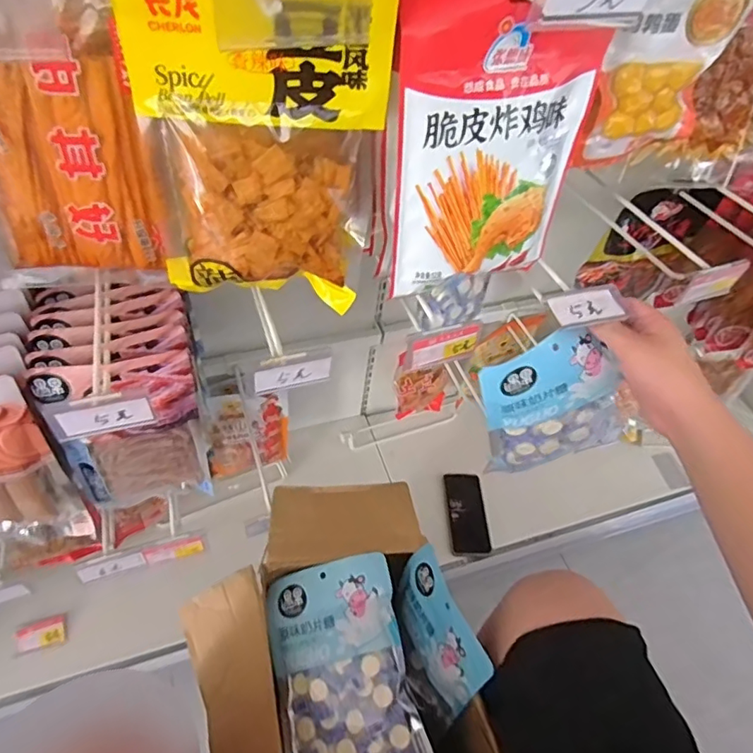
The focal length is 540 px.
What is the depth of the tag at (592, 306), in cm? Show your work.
Edge pixels: (549, 310), (622, 298)
Actual size parallel to the image plane ~ 7.3 cm
Size in the image = sqrt((622 - 549)**2 + (310 - 298)**2) = 74 px
Depth = focal length * actual size / size in the image = 540 * 7.3 / 74 = 53.3 cm
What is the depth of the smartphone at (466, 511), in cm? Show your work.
Edge pixels: (459, 473), (473, 558)
Actual size parallel to the image plane ~ 16.7 cm
Size in the image = sqrt((473 - 459)**2 + (558 - 473)**2) = 86 px
Depth = focal length * actual size / size in the image = 540 * 16.7 / 86 = 104.9 cm
